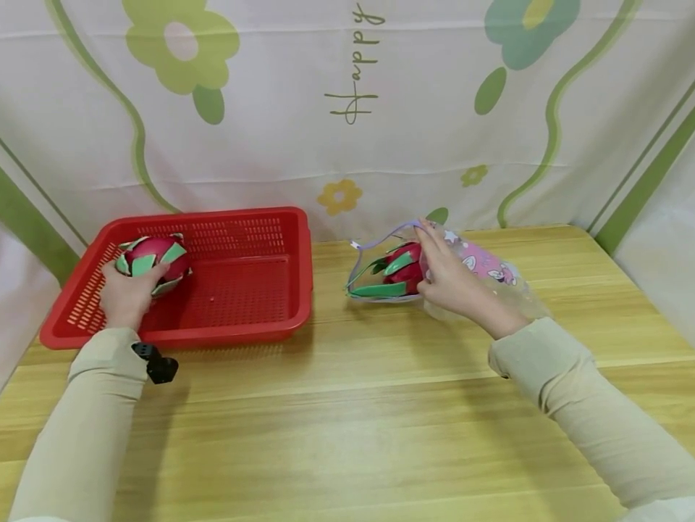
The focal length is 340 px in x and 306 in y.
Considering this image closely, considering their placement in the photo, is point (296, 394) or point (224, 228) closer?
point (296, 394)

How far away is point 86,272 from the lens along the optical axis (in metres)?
0.481

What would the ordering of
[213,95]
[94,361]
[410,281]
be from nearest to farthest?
[94,361], [213,95], [410,281]

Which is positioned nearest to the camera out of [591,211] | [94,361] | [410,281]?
[94,361]

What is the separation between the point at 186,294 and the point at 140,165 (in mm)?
242

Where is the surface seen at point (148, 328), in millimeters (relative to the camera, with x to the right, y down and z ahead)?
(-325, 121, 532)

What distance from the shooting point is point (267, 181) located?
0.542 meters

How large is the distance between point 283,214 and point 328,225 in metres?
0.095

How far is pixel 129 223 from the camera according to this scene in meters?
0.552

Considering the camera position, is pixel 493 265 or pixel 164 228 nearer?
pixel 493 265

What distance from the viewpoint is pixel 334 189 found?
578mm

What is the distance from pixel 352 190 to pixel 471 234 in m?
0.269

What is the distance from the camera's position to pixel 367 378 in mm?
475

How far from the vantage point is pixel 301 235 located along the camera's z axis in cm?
53.3

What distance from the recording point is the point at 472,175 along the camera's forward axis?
598 millimetres

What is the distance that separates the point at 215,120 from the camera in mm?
439

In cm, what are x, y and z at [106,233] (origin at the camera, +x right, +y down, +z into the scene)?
(-39.6, -5.0, 53.3)

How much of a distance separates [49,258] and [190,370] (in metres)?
0.354

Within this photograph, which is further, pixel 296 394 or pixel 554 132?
pixel 554 132

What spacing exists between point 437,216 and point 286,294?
331mm

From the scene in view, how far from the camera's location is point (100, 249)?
1.689 ft

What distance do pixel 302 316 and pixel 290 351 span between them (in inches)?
3.98

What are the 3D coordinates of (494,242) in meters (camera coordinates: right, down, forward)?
(0.283, -0.041, 0.665)
